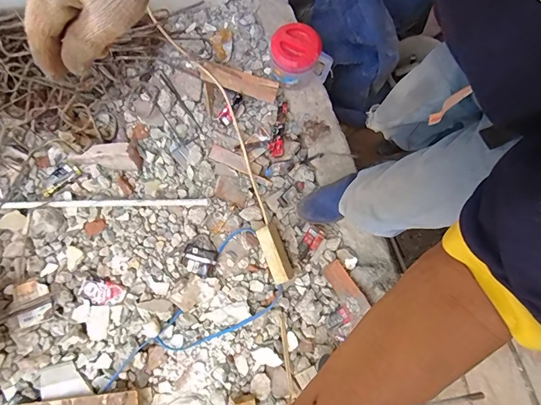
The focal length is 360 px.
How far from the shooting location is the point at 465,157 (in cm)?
47.7

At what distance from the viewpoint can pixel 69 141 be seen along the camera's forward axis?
3.421ft

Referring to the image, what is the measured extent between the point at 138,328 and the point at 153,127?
1.901 ft

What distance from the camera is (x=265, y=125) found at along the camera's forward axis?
1121mm

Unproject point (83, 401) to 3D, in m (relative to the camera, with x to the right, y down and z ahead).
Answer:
(-0.457, 0.486, 0.889)

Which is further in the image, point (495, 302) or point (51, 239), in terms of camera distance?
point (51, 239)

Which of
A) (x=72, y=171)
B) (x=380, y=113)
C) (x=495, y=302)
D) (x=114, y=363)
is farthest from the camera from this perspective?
(x=72, y=171)

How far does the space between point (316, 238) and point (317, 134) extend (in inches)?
12.53

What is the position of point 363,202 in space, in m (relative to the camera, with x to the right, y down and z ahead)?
(0.149, 0.000, 0.582)

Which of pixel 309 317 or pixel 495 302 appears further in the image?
pixel 309 317

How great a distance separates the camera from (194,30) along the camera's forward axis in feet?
3.766

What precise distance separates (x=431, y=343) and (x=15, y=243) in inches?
43.79

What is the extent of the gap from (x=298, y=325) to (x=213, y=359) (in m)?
0.244

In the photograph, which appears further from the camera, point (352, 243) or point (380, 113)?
point (352, 243)

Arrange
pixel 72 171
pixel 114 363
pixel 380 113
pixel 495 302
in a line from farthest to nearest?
pixel 72 171
pixel 114 363
pixel 380 113
pixel 495 302

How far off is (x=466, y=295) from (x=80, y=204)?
1.036 m

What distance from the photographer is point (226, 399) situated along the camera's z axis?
0.936 meters

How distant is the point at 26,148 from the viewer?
1038 mm

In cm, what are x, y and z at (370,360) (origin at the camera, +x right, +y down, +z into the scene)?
(6.9, 10.9, 25.1)

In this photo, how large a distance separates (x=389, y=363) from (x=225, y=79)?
1001mm

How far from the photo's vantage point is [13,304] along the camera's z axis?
3.122 feet

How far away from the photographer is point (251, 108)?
113.8 cm

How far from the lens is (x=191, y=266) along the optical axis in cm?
101.3
